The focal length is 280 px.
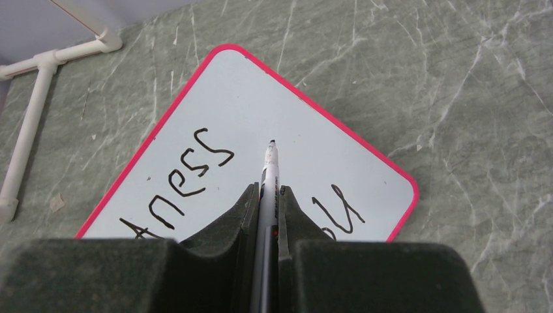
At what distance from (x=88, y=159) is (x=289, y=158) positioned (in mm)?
463

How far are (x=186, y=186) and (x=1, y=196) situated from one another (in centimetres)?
52.8

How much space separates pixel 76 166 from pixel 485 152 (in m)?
0.690

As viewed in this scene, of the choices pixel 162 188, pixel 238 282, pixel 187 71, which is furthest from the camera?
pixel 187 71

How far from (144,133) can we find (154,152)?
0.281 metres

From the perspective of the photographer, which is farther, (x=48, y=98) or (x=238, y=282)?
(x=48, y=98)

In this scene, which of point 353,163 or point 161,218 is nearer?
point 161,218

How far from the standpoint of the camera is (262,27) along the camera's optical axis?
1.686 ft

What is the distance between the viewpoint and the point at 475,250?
1.040 feet

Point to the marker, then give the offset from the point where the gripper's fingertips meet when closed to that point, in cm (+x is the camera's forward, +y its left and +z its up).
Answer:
(269, 172), offset (0.4, 0.1, 0.9)

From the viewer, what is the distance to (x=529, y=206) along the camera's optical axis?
31.4 cm

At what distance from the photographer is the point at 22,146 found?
23.09 inches

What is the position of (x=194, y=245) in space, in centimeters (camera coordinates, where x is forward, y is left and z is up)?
(7.4, 2.3, -2.4)

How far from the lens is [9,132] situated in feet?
2.161

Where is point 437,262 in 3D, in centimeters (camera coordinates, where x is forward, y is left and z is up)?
(3.3, -1.9, -1.3)

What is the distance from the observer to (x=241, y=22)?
53.5cm

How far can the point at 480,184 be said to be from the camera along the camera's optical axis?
0.335 meters

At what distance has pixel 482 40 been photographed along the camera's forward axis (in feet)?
1.266
